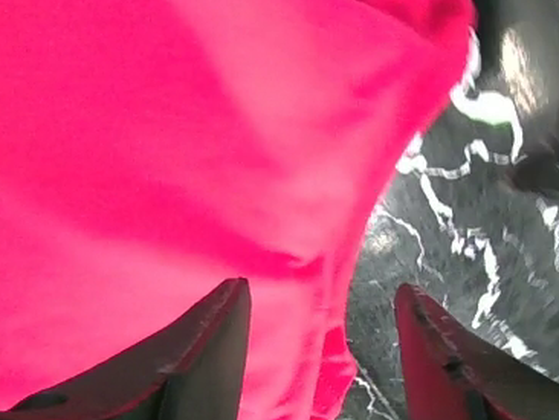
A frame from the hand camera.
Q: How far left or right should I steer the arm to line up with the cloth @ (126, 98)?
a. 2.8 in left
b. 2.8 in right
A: a
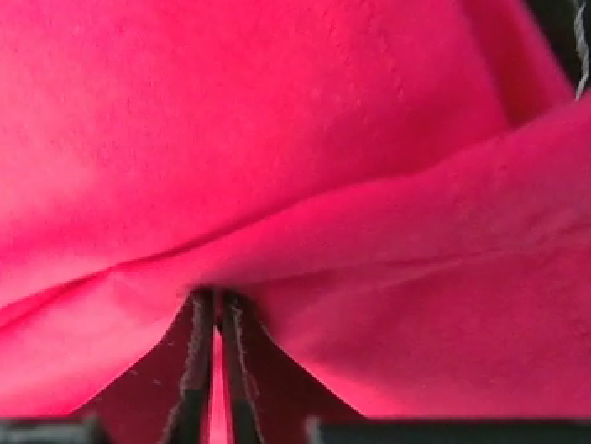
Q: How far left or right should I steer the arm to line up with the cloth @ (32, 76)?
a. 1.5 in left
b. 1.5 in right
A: a
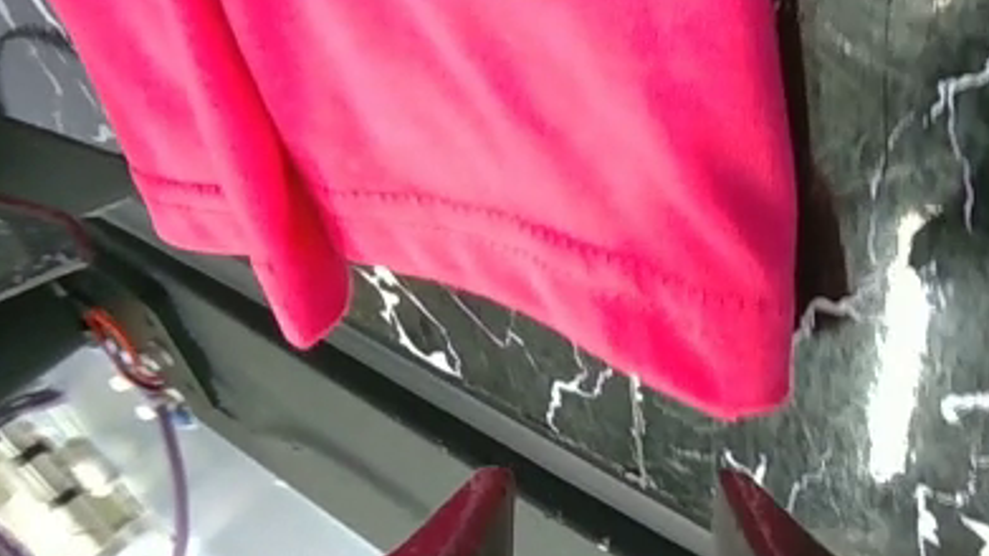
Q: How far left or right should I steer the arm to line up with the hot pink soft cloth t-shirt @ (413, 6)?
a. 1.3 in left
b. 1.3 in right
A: a
